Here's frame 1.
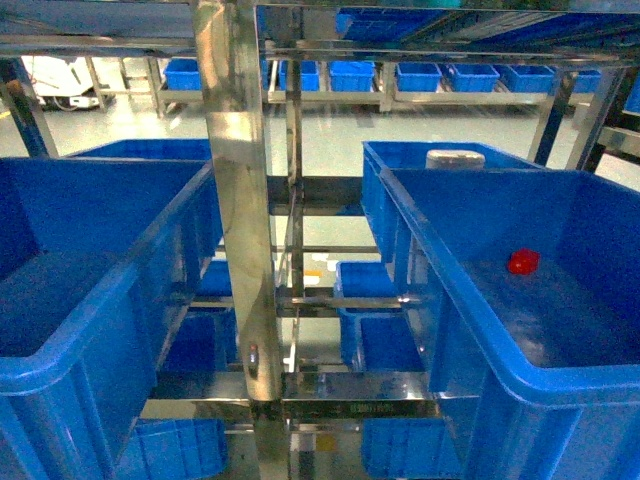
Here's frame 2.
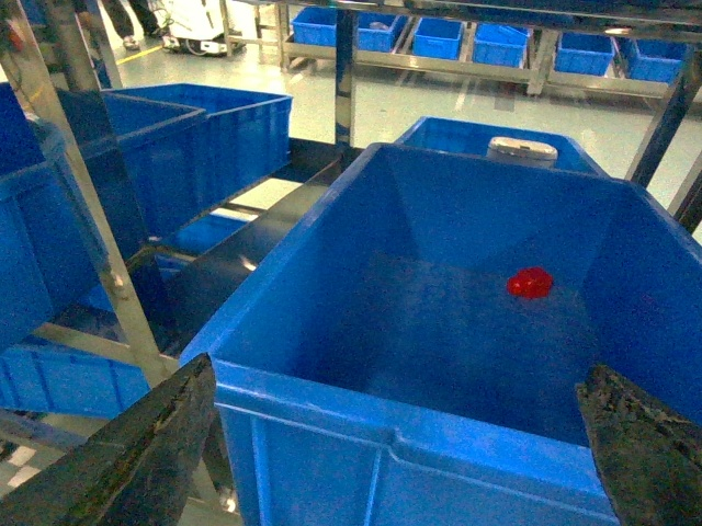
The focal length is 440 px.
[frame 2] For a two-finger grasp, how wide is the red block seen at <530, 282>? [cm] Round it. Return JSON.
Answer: {"value_cm": 6}
